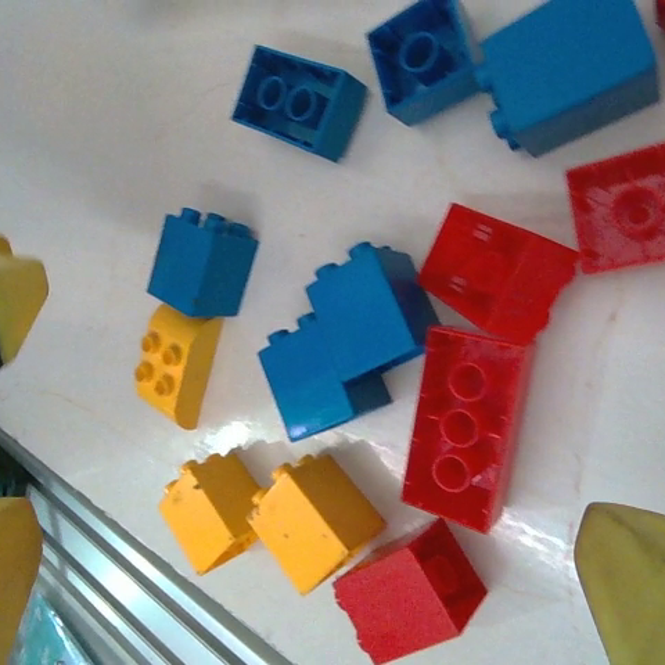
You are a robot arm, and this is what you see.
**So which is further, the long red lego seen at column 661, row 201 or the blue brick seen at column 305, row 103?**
The blue brick.

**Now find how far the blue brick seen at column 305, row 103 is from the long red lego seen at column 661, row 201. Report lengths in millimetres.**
132 millimetres.

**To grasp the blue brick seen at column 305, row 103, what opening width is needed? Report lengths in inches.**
1.2 inches.

